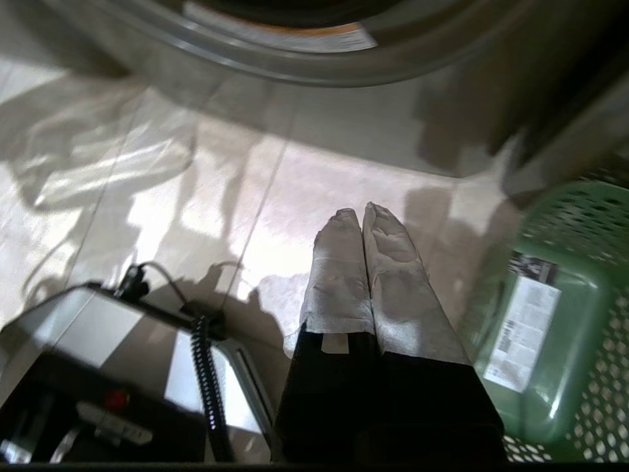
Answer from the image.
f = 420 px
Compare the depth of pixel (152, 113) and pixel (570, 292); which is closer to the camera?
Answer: Comparing how far pixel (152, 113) and pixel (570, 292) are from the camera, the nearer is pixel (570, 292).
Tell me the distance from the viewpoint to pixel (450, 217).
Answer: The distance from the camera to pixel (450, 217) is 0.770 m.
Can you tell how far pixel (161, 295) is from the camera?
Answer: The camera sees pixel (161, 295) at a depth of 0.844 m.
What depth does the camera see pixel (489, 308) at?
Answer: From the viewpoint of this photo, pixel (489, 308) is 0.729 m away.
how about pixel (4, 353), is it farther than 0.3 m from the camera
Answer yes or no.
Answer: Yes.
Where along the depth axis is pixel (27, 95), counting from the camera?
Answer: The distance between the camera and pixel (27, 95) comes out to 0.955 m.
